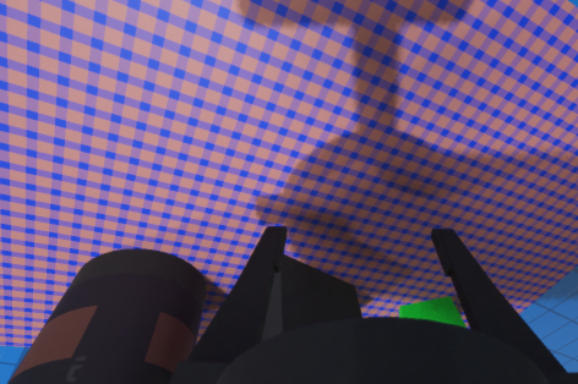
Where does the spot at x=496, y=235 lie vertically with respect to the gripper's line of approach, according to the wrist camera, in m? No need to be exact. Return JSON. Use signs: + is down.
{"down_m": 0.05}
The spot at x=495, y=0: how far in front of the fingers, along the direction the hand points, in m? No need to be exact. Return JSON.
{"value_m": 0.04}
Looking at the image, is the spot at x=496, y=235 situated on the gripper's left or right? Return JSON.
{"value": "right"}
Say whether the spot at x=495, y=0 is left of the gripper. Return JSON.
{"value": false}
